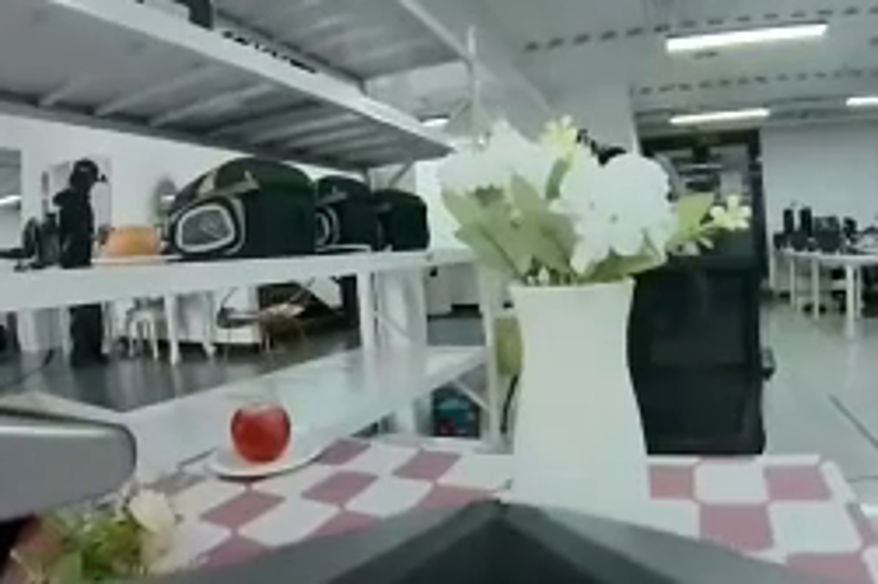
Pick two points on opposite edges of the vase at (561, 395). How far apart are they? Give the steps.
Physical size ≈ 7.3 cm
Edge pixels: (515, 395), (634, 395)
Size in pixels = 634 - 515 = 119 px
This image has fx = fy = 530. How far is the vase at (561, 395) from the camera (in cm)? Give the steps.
Distance = focal length · physical size / size in pixels = 530 · 7.3 / 119 = 32.5 cm
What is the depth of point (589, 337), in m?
0.304
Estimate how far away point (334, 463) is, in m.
0.636
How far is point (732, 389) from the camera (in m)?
1.388
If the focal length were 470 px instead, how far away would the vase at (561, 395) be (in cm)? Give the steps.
Distance = focal length · physical size / size in pixels = 470 · 7.3 / 119 = 28.8 cm
